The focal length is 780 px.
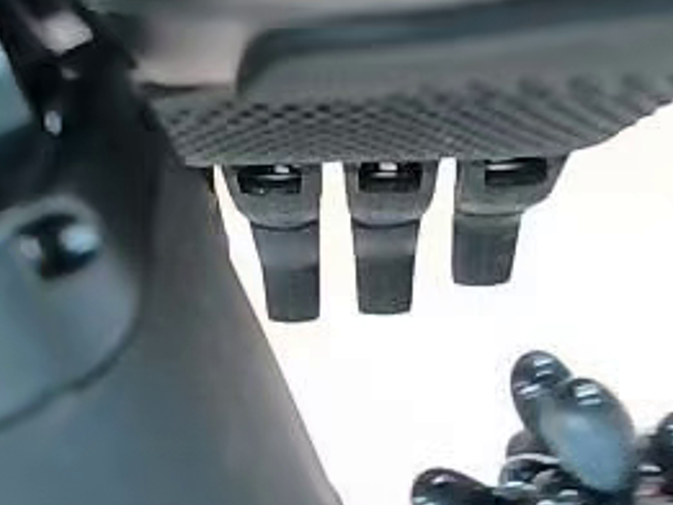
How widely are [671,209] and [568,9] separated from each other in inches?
7.84

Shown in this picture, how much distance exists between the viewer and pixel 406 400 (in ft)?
0.84

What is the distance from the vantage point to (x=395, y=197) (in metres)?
0.14

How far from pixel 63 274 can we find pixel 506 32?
35 mm

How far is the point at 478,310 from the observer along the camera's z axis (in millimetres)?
252

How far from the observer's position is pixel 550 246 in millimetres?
248

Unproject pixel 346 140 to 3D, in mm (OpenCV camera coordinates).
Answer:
(1, -12, 89)

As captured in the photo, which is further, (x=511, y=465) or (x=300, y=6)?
(x=511, y=465)

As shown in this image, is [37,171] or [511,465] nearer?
[37,171]

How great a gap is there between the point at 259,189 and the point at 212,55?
74mm

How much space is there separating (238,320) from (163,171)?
15 millimetres

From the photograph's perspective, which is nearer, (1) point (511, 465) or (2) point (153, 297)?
(2) point (153, 297)

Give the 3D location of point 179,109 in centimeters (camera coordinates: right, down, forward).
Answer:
(-1.5, -1.3, 7.4)

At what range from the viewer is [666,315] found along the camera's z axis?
232 millimetres

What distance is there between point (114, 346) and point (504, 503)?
16.0 cm

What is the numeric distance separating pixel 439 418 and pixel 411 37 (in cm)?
20.6

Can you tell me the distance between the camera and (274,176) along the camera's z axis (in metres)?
0.13

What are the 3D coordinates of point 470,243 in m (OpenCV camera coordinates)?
(0.026, -0.001, 0.158)

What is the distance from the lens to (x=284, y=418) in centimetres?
7.4

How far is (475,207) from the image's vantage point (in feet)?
0.47

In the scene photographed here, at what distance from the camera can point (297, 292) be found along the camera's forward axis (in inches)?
6.51
